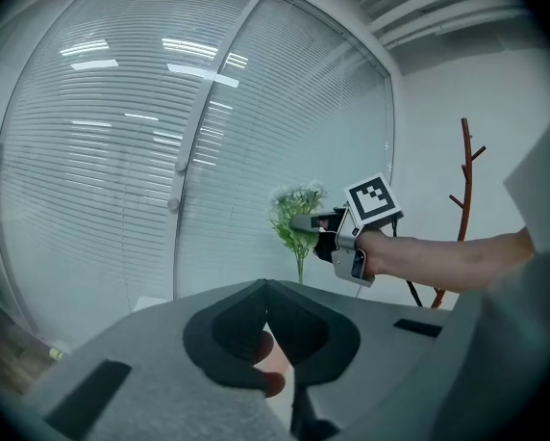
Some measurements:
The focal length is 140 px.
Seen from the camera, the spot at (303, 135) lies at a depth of 19.2 in.
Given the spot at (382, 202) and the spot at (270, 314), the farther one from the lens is the spot at (382, 202).
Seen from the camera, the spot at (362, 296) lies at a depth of 36.3 in.
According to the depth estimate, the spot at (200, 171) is 14.7 in from the camera.
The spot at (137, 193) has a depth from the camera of 11.9 in.
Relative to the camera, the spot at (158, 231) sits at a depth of 13.8 in.
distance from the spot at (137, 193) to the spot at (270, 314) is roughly 17.9 in
